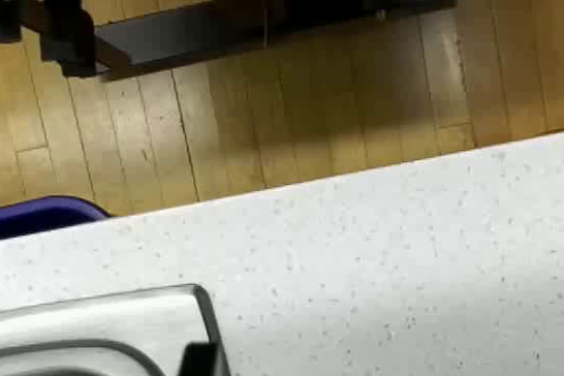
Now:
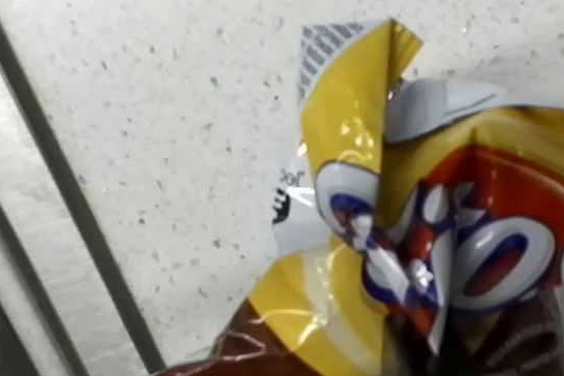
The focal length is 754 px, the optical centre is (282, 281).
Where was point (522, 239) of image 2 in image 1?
out of view
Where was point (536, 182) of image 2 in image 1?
out of view
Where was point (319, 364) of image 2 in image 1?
out of view
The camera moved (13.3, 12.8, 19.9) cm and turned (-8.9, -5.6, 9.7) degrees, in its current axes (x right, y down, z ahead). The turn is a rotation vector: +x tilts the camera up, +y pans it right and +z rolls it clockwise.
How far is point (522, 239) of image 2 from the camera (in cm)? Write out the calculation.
In image 1: out of view, so can't triangulate
Estimated depth ~ 15.2 cm
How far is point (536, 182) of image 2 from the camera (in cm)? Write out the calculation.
In image 1: out of view, so can't triangulate
Estimated depth ~ 14.7 cm
